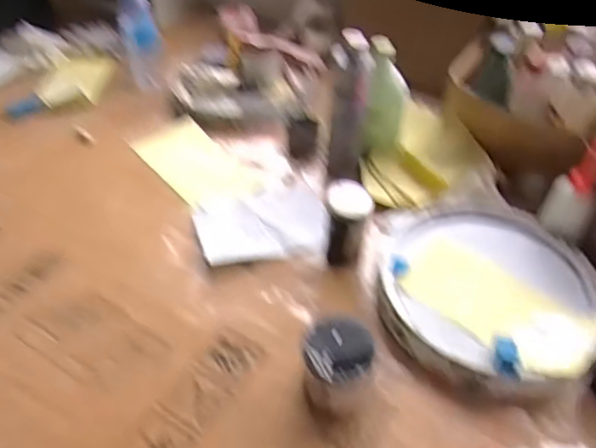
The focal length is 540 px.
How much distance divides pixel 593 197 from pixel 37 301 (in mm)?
804

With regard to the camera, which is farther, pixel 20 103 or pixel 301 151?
pixel 20 103

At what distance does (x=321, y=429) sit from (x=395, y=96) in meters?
0.56

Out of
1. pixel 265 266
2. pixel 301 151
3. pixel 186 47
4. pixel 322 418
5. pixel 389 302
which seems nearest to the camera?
pixel 322 418

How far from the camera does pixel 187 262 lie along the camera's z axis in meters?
0.78

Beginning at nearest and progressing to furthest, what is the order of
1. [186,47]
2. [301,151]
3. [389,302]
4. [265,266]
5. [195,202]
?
[389,302], [265,266], [195,202], [301,151], [186,47]

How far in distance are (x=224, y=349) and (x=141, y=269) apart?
0.574ft

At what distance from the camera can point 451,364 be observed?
0.66m

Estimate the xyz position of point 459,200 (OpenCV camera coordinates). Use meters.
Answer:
(0.265, -0.038, 0.894)

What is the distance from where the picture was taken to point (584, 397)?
0.69 m

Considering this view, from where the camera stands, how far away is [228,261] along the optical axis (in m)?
0.79

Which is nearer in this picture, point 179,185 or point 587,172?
point 587,172

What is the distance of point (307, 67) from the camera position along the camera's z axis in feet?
3.85

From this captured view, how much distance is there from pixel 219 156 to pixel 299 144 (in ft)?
0.49

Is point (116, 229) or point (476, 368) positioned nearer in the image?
point (476, 368)

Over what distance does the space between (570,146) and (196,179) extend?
0.60 meters

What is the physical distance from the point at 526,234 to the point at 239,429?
1.639 feet

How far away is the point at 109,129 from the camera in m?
1.06

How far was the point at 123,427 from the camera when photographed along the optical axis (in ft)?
2.02

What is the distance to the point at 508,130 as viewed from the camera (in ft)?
3.05

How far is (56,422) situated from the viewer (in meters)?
0.62

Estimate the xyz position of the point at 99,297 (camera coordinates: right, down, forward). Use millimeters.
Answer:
(-268, 99, 736)

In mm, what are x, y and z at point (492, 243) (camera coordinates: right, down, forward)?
(291, 29, 814)
